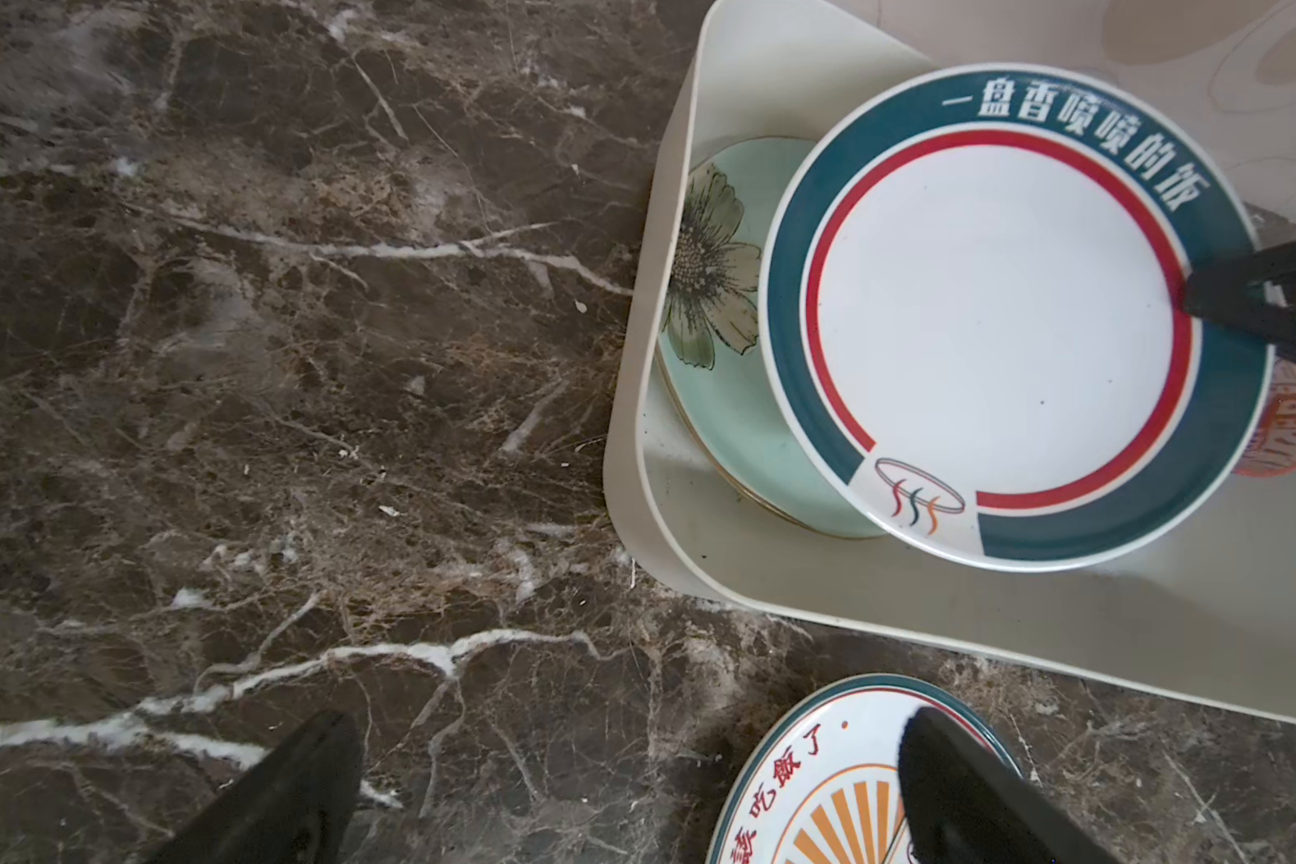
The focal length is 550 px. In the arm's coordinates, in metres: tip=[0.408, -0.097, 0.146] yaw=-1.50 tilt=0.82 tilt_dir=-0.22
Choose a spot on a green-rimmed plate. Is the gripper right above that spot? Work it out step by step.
Green-rimmed plate: at (1007, 395)
Spot straight below the gripper: (518, 678)
Gap right in the picture ≈ 0.168 m
Gap up in the picture ≈ 0.095 m
Picture right, in the arm's axes = (cos(yaw), sin(yaw)) = (cos(-1.50), sin(-1.50)) = (0.071, -0.997)
Picture up, in the arm's axes = (-sin(yaw), cos(yaw)) = (0.997, 0.071)
Move = gap right × picture right + gap up × picture up = 0.168 × (0.071, -0.997) + 0.095 × (0.997, 0.071) = (0.107, -0.161) m
Goal = tip + move = (0.408, -0.097) + (0.107, -0.161) = (0.515, -0.258) m
Length of the move = √(0.107² + (-0.161)²) = 0.193 m
Lined up (within 0.02 m)? 0.193 ≥ 0.02, so no
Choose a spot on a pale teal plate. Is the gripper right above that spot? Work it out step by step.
Pale teal plate: at (712, 363)
Spot straight below the gripper: (518, 678)
Gap right in the picture ≈ 0.082 m
Gap up in the picture ≈ 0.129 m
Picture right, in the arm's axes = (cos(yaw), sin(yaw)) = (cos(-1.50), sin(-1.50)) = (0.071, -0.997)
Picture up, in the arm's axes = (-sin(yaw), cos(yaw)) = (0.997, 0.071)
Move = gap right × picture right + gap up × picture up = 0.082 × (0.071, -0.997) + 0.129 × (0.997, 0.071) = (0.134, -0.073) m
Goal = tip + move = (0.408, -0.097) + (0.134, -0.073) = (0.542, -0.170) m
Length of the move = √(0.134² + (-0.073)²) = 0.153 m
Lined up (within 0.02 m)? 0.153 ≥ 0.02, so no
